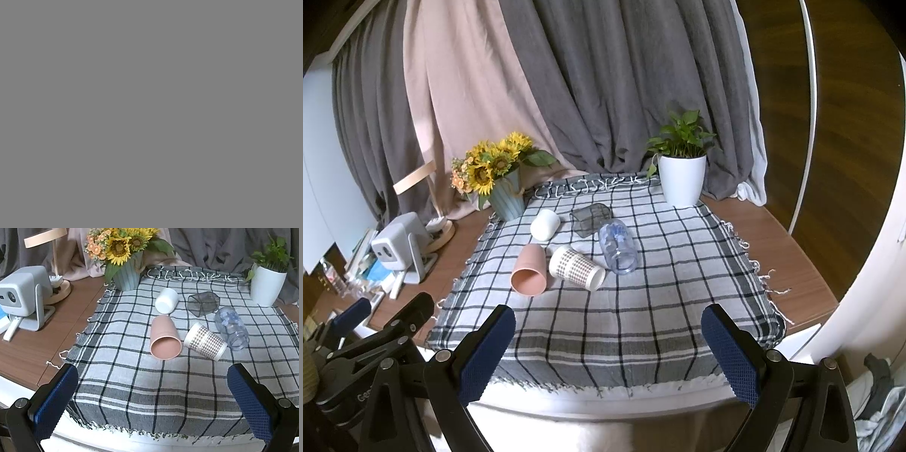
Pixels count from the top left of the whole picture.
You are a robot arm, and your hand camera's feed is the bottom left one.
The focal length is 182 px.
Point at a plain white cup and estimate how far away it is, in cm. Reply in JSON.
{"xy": [166, 300], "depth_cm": 55.6}
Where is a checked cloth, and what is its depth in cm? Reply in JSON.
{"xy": [184, 384], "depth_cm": 36.9}
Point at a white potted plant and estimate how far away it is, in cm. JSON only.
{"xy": [269, 287], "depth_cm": 56.1}
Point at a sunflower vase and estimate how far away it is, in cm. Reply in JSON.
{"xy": [127, 278], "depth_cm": 67.8}
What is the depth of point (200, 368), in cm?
40.3
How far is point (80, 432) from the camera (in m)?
0.485
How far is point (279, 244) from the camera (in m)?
0.525
